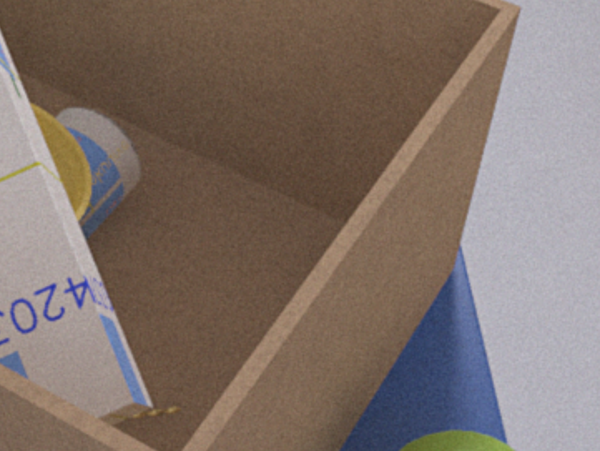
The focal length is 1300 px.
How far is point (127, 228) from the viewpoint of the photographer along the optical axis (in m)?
0.66

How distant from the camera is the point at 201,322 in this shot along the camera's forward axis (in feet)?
2.06

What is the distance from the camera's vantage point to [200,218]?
0.67 meters

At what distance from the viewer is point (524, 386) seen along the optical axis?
1660mm

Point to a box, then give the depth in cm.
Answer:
(9, 208), 50.6 cm

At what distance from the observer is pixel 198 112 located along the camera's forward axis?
0.68 metres

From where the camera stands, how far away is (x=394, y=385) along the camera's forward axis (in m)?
0.62
